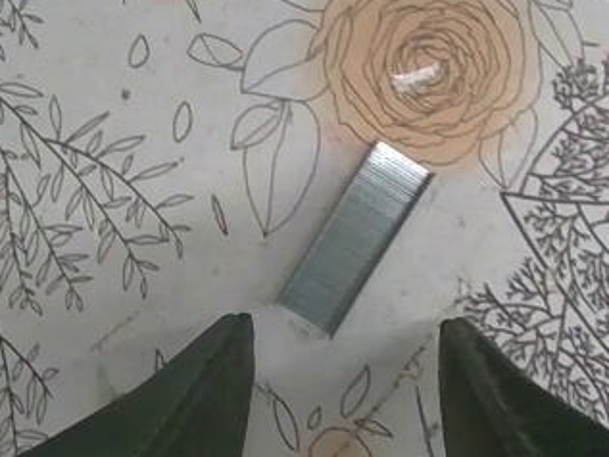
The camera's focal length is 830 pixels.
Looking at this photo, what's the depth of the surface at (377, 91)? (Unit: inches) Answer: 6.1
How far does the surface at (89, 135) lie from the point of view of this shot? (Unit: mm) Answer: 160
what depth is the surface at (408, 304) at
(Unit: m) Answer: 0.157
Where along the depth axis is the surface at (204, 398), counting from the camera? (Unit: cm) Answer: 10.4
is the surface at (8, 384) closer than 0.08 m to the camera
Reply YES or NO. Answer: NO
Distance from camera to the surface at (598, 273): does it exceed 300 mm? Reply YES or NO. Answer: NO
